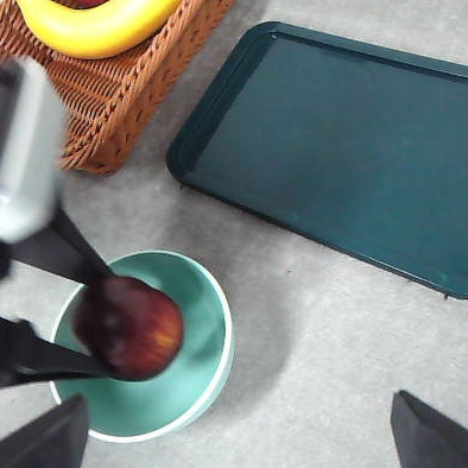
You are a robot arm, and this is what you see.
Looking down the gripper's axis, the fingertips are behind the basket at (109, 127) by 30.2 cm.
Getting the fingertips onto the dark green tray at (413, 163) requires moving 12.0 cm to the right, 1.4 cm up and 27.3 cm forward.
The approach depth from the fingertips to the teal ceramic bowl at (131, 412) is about 19.1 cm.
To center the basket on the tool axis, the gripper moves 9.5 cm to the left and 3.5 cm up.
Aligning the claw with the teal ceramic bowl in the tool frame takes 7.1 cm to the left and 13.4 cm down.
